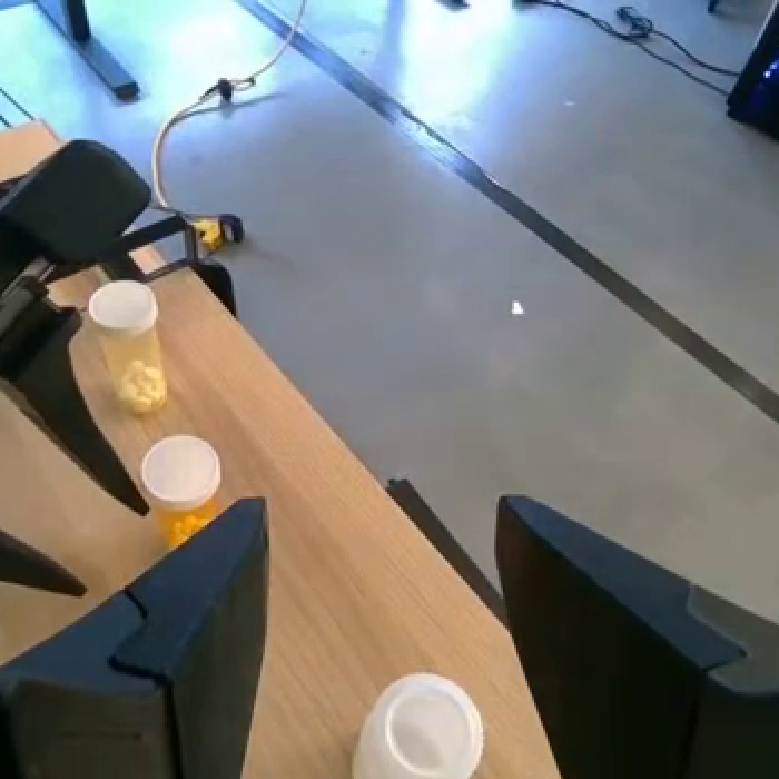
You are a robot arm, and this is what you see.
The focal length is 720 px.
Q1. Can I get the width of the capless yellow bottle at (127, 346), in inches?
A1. 0.9

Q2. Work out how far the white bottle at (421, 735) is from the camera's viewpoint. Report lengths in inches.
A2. 7.7

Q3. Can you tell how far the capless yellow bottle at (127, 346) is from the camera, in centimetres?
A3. 29.4

